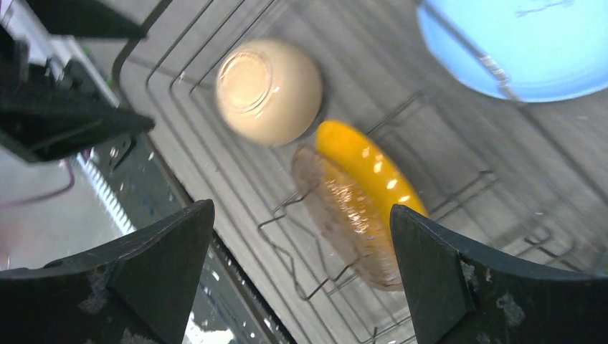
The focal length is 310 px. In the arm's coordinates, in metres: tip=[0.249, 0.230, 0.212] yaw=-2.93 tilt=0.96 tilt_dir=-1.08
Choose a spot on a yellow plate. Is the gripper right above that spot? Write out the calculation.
Yellow plate: pixel (368, 159)
Going straight down, the gripper lands at: (342, 199)
Error right in the image ≈ 0.016 m
Error up in the image ≈ 0.030 m
Image right, in the arm's axes = (cos(yaw), sin(yaw)) = (cos(-2.93), sin(-2.93)) = (-0.978, -0.210)
Image up, in the arm's axes = (-sin(yaw), cos(yaw)) = (0.210, -0.978)
Move = error right * image right + error up * image up = 0.016 * (-0.978, -0.210) + 0.030 * (0.210, -0.978) = (-0.009, -0.033) m
New position = tip + move = (0.249, 0.230) + (-0.009, -0.033) = (0.240, 0.197) m
Distance to move = sqrt((-0.009)^2 + (-0.033)^2) = 0.034 m
Lined up (within 0.02 m)? 0.034 >= 0.02, so no
